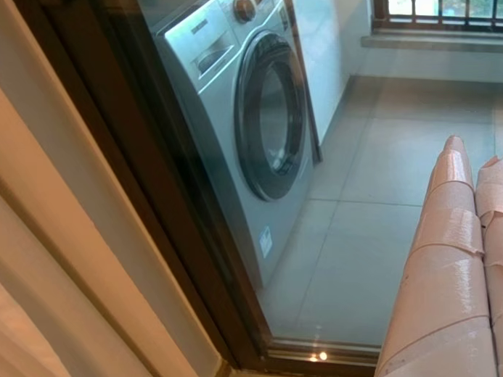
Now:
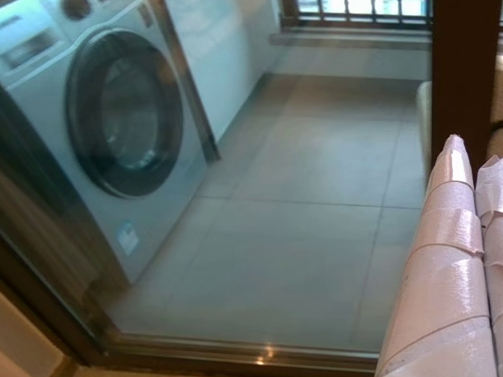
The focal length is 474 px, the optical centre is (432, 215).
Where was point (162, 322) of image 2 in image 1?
[309, 322]
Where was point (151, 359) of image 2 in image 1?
[297, 358]
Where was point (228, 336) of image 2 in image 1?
[374, 331]
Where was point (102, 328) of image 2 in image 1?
[255, 330]
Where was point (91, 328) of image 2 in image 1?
[246, 330]
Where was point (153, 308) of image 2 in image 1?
[304, 307]
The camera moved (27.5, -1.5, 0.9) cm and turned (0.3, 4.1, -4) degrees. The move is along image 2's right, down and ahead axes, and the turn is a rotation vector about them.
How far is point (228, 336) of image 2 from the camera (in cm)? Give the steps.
Same point in image 1: (374, 331)
Lens distortion: small
Corrected for the turn = (374, 331) rotated by (-0.3, -4.1, 4) degrees = (331, 329)
Parallax in x = 331 − 228 = 103 px
Pixels from centre = 331 − 432 = -101 px
Depth = (focal length × move right − pixels from centre × move ahead) ÷ parallax = (474 × 27.5 − (-101) × 0.9) ÷ 103 = (13035 − (-90.9)) ÷ 103 = 13125.9 ÷ 103 = 127.4 cm
